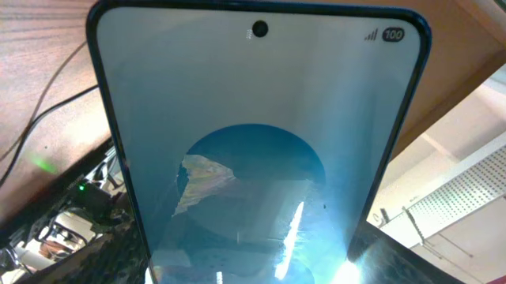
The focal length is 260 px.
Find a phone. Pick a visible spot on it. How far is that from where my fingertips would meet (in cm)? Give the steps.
Where the fingertips would meet: pixel (250, 233), depth ~ 9.5 cm
Phone: pixel (257, 90), depth ~ 6.7 cm
Ahead = object depth - fingertip depth = 6.7 - 9.5 = -2.8 cm
Right of the fingertips ~ 0.2 cm
Down from the fingertips ~ -4.7 cm
Straight-line distance = sqrt(ahead**2 + right**2 + down**2) = sqrt((-2.8)**2 + 0.2**2 + (-4.7)**2) = 5.5 cm
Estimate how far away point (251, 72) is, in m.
0.064
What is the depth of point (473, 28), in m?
0.754
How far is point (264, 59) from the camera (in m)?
0.063
